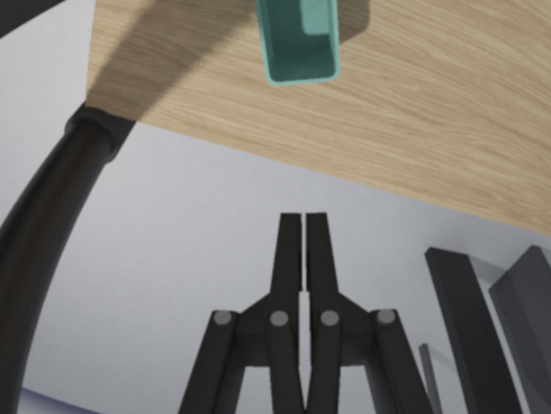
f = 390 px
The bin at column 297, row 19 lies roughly 350 mm from the fingertips.
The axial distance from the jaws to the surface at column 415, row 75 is 354 mm.
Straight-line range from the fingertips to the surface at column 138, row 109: 433 mm.
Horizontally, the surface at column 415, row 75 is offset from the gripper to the right.
